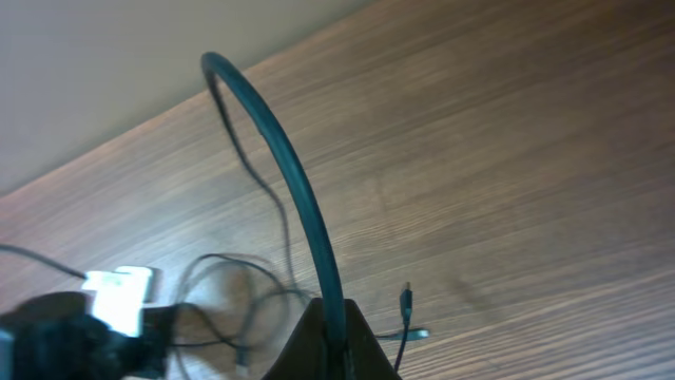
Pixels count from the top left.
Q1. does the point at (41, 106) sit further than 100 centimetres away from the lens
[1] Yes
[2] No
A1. 2

